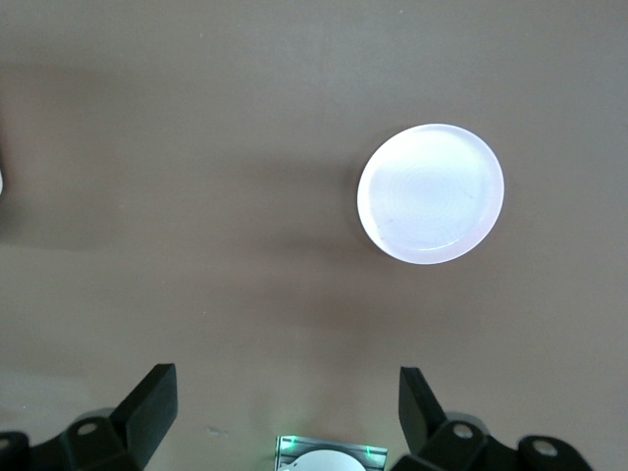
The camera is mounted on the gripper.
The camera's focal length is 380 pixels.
Question: What's the sideways correction so the jaws line up with the pink plate at (x=431, y=192)? Reply in plain English.
Answer: For the fingers to line up with the pink plate at (x=431, y=192), the hand should shift 0.165 m to the right.

Question: As viewed from the wrist camera, by how much is the pink plate at (x=431, y=192) above or below the gripper's line? Reply in plain English.
Answer: The gripper's vertical error to the pink plate at (x=431, y=192), expressed in its own frame, is 0.078 m up.

Question: If the gripper moves 0.8 m in the direction it points, is it still short of the pink plate at (x=431, y=192), or not? Reply YES or NO.
Answer: NO.

